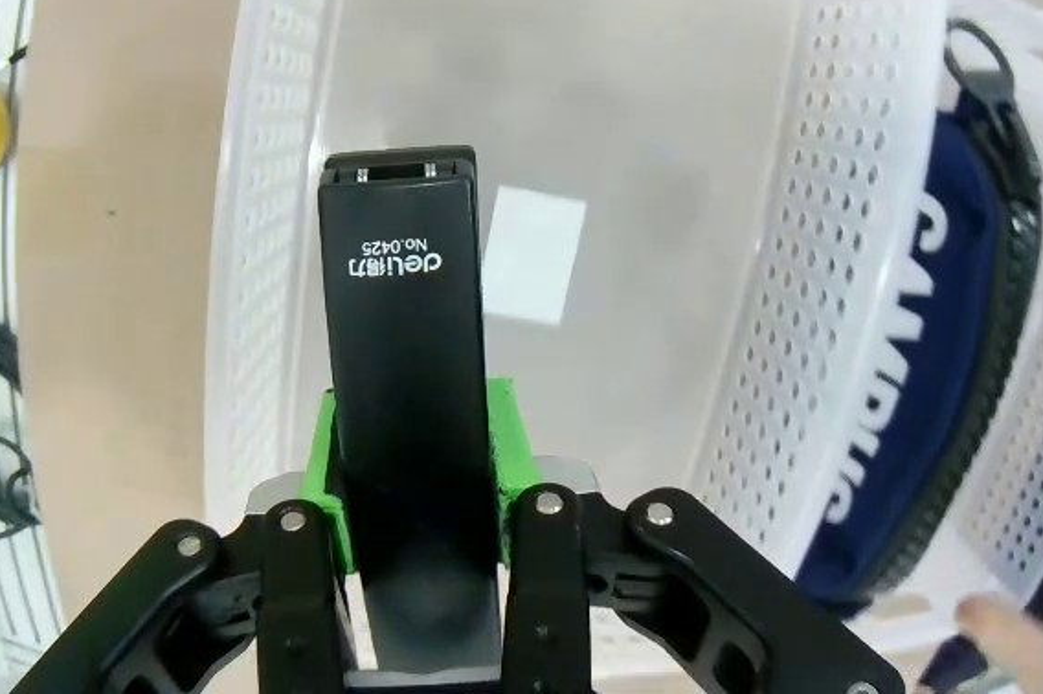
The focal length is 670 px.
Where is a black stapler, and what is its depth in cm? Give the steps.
Pixel: (401, 366)
Opposite edges: (335, 415), (487, 405)
Span in pixels = sqrt((487 - 335)^2 + (415 - 405)^2) = 152 px
True span: about 2.7 cm
Depth = focal length * true span / span in pixels = 670 * 2.7 / 152 = 11.9 cm
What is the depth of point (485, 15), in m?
0.235
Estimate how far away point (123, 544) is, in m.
0.279
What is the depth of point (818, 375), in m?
0.221
